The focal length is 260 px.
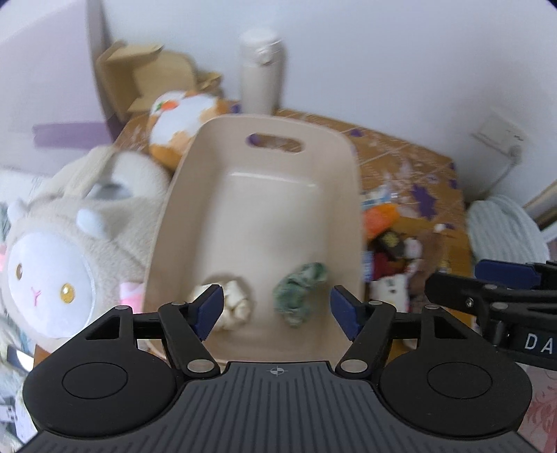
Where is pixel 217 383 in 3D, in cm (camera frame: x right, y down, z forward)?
(-1.5, 3.7, 5.4)

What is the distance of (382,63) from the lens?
1.186 feet

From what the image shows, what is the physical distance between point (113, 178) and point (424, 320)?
15.06 inches

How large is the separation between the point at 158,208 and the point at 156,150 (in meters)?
0.10

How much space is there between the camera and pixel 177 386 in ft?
0.17

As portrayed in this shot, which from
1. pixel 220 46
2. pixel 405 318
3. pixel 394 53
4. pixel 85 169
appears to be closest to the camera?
pixel 405 318

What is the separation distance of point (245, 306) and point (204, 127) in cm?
23.5

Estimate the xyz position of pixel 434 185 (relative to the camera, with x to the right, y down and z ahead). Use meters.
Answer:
(0.320, -0.094, 0.462)

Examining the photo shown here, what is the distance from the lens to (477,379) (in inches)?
1.77

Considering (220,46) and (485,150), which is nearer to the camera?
(220,46)

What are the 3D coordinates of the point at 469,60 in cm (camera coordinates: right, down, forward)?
(33.3, -29.8, 28.7)

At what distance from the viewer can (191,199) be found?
32.3 centimetres

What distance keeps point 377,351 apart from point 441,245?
0.34 metres

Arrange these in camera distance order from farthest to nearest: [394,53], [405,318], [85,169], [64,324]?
[394,53]
[85,169]
[64,324]
[405,318]

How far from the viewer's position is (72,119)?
0.43 meters

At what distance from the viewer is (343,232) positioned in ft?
1.02

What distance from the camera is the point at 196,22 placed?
0.34m

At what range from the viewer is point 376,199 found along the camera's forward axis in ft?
1.33

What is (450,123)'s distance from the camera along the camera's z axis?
0.43 metres

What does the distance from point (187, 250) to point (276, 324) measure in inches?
5.94

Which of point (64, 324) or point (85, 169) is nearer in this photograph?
point (64, 324)

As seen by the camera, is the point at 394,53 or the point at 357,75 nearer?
the point at 394,53

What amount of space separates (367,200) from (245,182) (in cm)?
19.8
